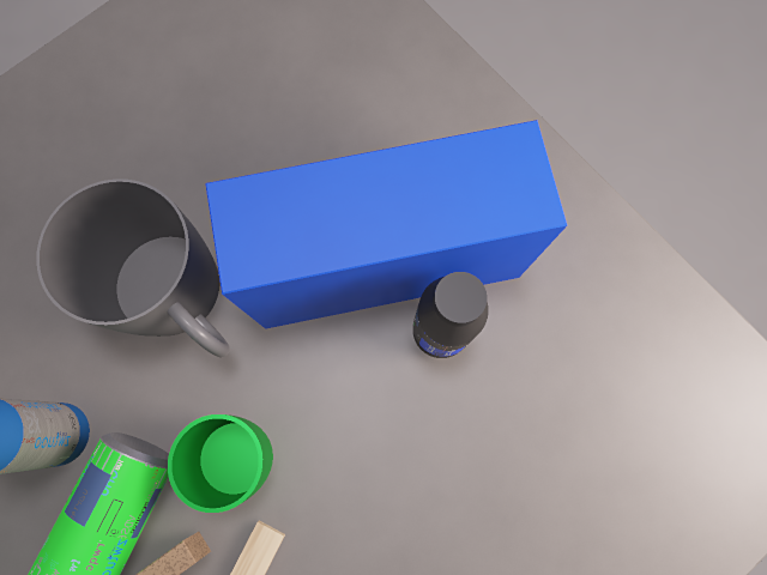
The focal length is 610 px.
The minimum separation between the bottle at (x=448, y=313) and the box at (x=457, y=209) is 6 mm.
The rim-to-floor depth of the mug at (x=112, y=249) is 96 mm.
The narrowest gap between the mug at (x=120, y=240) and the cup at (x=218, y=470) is 38 mm.
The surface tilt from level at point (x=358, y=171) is 0°.
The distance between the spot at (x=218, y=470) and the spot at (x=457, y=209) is 258 mm.
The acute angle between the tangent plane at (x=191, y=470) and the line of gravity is 4°.
